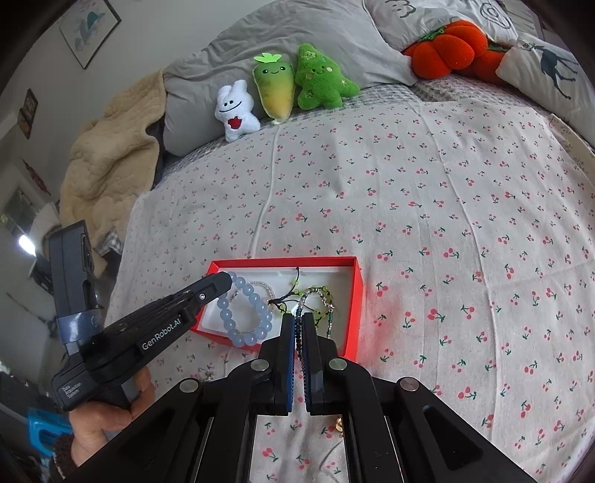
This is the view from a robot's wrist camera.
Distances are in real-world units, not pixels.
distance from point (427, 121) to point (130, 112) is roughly 114cm
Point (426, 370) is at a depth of 17cm.
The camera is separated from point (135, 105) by 66cm.
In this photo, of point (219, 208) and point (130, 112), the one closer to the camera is point (219, 208).
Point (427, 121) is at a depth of 31cm.
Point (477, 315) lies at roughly 17cm from the camera.
